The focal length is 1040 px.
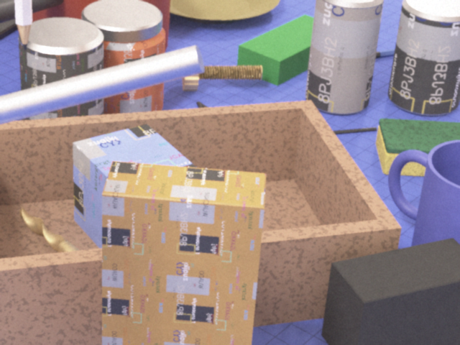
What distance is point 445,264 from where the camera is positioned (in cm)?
72.1

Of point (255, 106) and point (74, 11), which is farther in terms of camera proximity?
point (74, 11)

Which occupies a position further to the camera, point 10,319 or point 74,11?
point 74,11

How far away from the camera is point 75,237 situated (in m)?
0.830

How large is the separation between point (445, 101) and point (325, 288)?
1.189 feet

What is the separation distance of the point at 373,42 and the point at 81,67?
29.5cm

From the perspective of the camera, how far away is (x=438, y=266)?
719 mm

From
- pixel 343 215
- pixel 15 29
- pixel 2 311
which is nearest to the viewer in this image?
pixel 2 311

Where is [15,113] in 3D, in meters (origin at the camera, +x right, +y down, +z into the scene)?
(-0.085, -0.023, 0.411)

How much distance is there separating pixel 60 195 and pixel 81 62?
0.117 meters

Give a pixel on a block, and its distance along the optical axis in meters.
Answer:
(279,50), 1.100 meters

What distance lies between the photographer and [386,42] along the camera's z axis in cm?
120.8

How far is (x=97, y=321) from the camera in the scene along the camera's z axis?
2.338 feet

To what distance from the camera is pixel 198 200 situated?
57.9 centimetres

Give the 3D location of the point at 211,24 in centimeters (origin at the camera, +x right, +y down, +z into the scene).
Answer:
(-2.2, -17.5, 122.3)

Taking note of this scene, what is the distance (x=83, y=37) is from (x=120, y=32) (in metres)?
0.050

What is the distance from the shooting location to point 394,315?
0.698 m

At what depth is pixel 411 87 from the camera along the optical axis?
104.0cm
